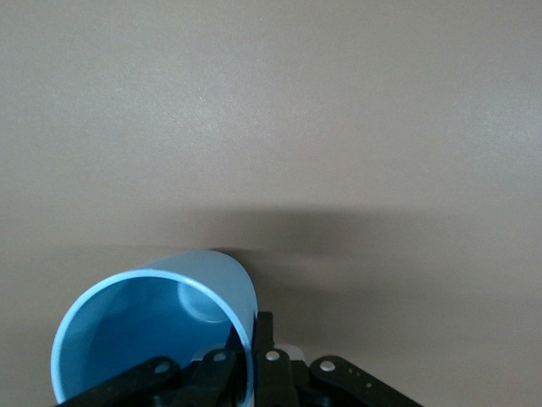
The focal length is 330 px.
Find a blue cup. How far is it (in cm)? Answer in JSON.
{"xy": [174, 307], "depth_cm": 20.0}
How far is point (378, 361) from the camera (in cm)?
23.6
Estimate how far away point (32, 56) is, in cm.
19.1
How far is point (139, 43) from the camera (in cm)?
19.4
